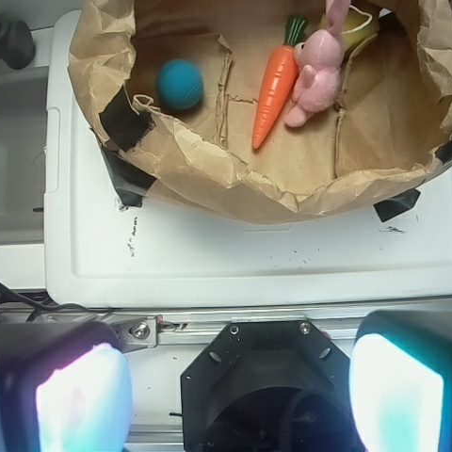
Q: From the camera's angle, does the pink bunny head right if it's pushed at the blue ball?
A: No
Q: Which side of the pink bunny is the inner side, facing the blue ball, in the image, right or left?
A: Left
